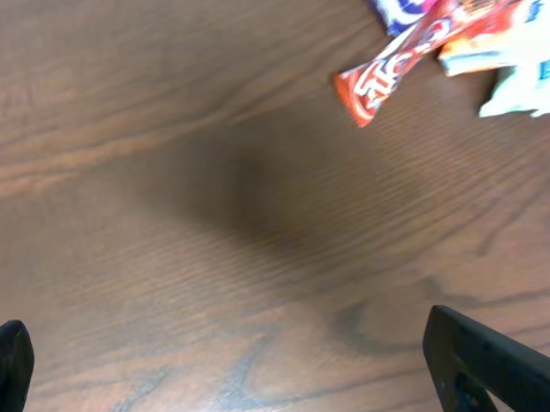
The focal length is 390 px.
- Identify whether the packet located at 543,87 is left or right of the gripper in the image.
- right
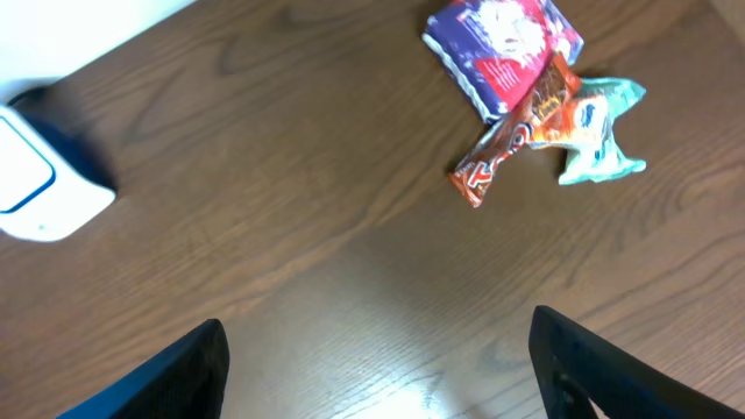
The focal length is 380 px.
- Identify whether the packet located at 557,85 is left or right of the gripper in the image.
- right
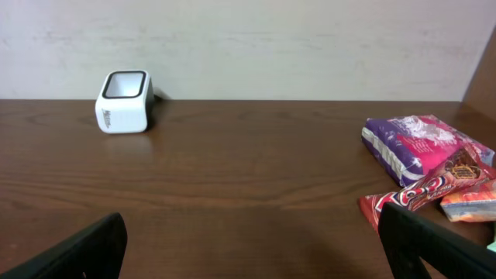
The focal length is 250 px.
- Identify whether the packet located at 462,171 is left or right of the gripper in the image.
- right
